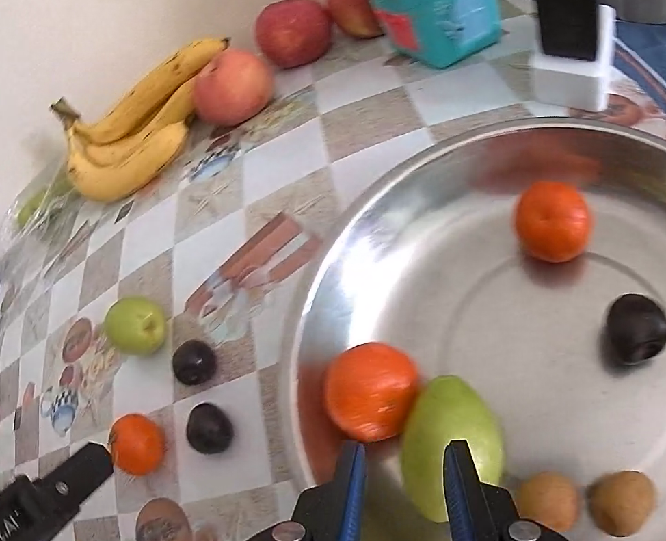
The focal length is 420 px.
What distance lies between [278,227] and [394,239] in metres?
0.09

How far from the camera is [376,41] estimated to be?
351 millimetres

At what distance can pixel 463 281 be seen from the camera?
0.19 meters

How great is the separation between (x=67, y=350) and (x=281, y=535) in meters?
0.35

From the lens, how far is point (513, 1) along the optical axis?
0.31 metres

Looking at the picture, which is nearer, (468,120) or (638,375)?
(638,375)

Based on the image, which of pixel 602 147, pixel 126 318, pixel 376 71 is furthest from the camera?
pixel 376 71

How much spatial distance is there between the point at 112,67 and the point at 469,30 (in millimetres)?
397

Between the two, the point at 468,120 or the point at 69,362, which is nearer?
the point at 468,120

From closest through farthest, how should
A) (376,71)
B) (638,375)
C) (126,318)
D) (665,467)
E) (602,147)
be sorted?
(665,467)
(638,375)
(602,147)
(126,318)
(376,71)

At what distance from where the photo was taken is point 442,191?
201 mm

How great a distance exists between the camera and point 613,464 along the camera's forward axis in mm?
123

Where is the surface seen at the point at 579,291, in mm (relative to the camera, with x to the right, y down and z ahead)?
(110, 6, 165)

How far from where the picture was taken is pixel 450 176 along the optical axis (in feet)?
0.65

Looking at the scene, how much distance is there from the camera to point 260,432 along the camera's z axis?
0.653 ft

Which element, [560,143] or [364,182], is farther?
[364,182]

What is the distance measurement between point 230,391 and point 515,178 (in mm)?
188

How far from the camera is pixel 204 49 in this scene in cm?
35.9

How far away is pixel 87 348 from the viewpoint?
12.15 inches

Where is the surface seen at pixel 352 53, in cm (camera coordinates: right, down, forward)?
(1.0, -20.3, 35.3)

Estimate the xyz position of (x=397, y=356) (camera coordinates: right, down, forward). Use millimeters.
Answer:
(25, 33, 157)

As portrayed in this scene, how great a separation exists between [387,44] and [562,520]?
374 millimetres

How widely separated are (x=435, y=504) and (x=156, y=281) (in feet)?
0.83
